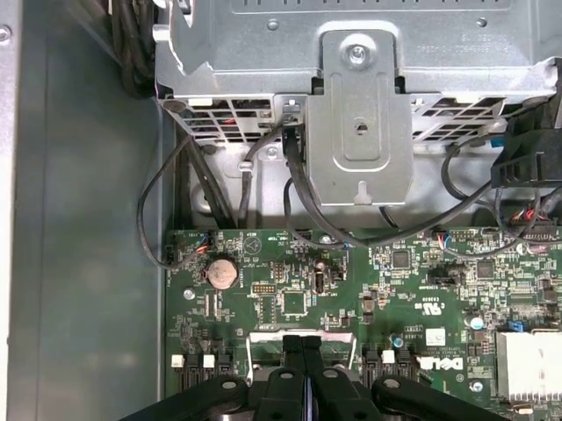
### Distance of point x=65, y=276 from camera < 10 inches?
yes

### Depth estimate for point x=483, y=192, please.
~8.7 inches

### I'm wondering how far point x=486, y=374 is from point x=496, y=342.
~0.9 inches

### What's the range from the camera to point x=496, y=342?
~9.2 inches

